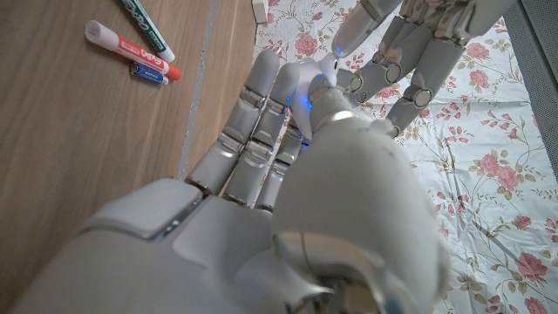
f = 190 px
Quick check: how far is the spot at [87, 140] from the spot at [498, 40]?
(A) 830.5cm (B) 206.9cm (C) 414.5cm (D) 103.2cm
D
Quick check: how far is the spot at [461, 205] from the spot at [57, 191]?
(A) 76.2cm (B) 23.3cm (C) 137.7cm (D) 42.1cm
A
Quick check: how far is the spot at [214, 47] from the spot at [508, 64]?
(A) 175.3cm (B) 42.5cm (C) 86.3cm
C
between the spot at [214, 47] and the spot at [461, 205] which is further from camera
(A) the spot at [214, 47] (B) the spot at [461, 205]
B
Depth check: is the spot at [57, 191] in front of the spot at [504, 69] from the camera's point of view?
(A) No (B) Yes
B
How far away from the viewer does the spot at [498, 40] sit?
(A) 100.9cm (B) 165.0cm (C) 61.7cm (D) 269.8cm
C
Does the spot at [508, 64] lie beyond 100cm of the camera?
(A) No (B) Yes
A
